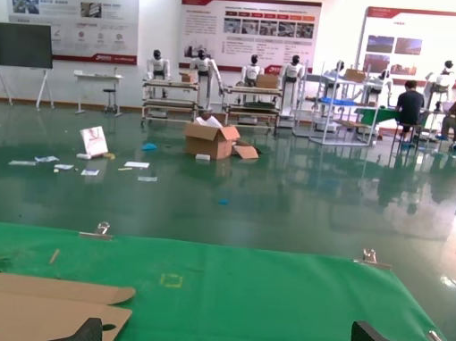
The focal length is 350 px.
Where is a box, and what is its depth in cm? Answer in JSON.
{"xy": [205, 140], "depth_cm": 436.4}
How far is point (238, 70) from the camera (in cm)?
722.0
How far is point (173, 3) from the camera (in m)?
6.97
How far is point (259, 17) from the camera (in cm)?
691.4
